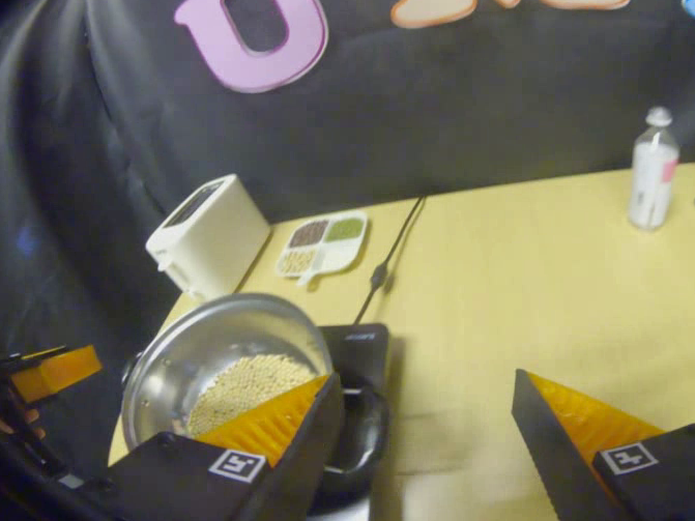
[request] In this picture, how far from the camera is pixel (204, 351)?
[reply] I'd estimate 0.344 m.
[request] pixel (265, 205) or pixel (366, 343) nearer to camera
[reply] Pixel (366, 343), it seems.
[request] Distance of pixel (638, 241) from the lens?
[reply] Somewhere near 0.319 m.
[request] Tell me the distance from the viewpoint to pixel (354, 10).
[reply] The depth is 0.350 m.
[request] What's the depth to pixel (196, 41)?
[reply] Pixel (196, 41) sits about 0.419 m away.
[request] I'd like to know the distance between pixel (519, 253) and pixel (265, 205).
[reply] The distance is about 0.507 m.
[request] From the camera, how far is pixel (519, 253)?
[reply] It's 0.409 m away.
